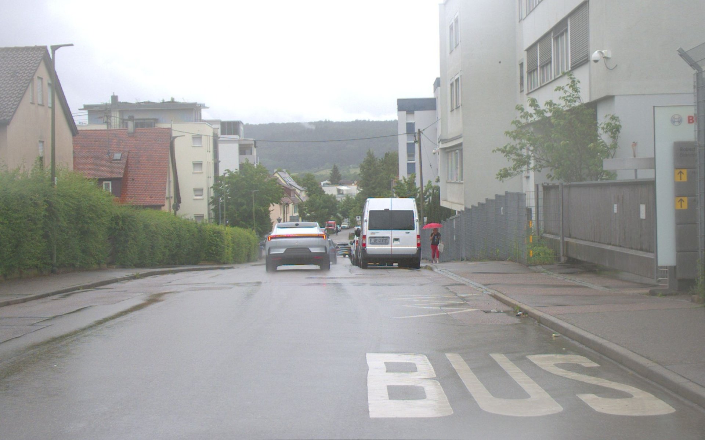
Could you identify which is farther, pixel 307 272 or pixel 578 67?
pixel 578 67

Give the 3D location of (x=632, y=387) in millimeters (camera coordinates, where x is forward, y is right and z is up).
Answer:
(10774, 2420, -1461)

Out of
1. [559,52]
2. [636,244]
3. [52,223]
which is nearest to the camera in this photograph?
[636,244]

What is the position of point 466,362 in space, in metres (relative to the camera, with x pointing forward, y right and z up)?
(12.52, 1.16, -1.45)

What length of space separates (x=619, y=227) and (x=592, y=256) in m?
2.66

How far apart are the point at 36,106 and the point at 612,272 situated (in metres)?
24.7

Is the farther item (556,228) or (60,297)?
(556,228)

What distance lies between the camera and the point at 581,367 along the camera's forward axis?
39.8ft

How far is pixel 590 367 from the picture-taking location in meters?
12.1

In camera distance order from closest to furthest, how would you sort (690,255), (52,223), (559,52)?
(690,255) → (52,223) → (559,52)

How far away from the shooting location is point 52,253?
106 feet

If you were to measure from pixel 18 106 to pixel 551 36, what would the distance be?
70.3ft

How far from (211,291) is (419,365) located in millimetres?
14005

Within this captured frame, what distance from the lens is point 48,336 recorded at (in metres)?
15.7

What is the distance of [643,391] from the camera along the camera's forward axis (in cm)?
1054

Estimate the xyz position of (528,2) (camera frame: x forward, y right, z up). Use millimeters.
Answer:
(61206, 8672, 10321)

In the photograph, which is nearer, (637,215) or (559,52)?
(637,215)

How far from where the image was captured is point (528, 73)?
6161 centimetres

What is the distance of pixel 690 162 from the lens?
20849mm

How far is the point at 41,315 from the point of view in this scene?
19827mm

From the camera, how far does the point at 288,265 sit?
37674 mm

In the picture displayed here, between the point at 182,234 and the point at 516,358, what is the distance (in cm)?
4357

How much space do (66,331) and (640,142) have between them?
2504 centimetres
